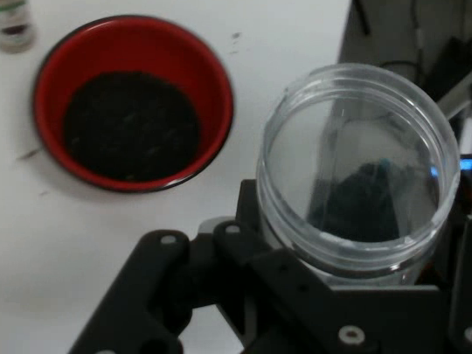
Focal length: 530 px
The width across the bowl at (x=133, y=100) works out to 15 centimetres.
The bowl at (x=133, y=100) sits 44 centimetres from the camera.
